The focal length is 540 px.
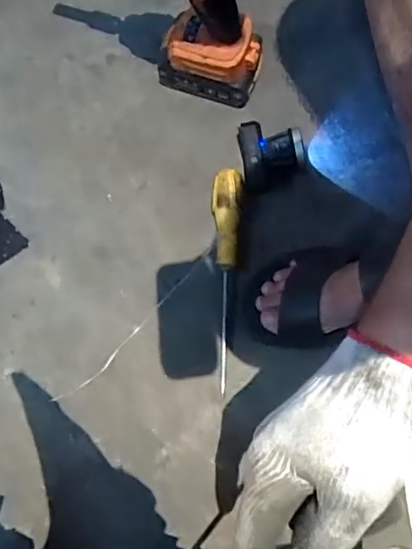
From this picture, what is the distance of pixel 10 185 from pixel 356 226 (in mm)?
399

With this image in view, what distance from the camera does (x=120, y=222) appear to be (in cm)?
62.6

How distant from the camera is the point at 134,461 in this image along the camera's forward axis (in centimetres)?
57.6

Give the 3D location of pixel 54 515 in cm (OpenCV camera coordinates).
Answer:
(-15.7, 25.1, 58.0)

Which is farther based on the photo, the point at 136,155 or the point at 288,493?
the point at 136,155

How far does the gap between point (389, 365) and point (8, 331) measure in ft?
1.538

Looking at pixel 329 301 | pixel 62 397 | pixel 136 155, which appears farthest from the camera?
pixel 136 155

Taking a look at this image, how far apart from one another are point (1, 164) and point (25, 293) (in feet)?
0.511

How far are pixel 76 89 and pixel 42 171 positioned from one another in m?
0.115

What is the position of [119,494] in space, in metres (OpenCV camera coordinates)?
(-0.088, 0.224, 0.566)

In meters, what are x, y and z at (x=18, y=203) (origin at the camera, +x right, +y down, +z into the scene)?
(-0.214, -0.083, 0.627)

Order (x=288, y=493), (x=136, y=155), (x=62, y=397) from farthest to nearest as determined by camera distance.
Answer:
1. (x=136, y=155)
2. (x=62, y=397)
3. (x=288, y=493)

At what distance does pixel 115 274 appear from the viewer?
2.038 feet

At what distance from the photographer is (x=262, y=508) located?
26.9 centimetres

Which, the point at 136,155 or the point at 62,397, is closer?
the point at 62,397

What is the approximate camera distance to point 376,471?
24.7 centimetres

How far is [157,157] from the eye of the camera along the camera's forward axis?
638 mm

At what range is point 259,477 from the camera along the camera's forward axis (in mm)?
269

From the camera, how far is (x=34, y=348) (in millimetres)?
605

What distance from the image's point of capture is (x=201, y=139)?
0.641m

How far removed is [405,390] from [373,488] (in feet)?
0.153

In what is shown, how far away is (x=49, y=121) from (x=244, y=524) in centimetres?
53.3
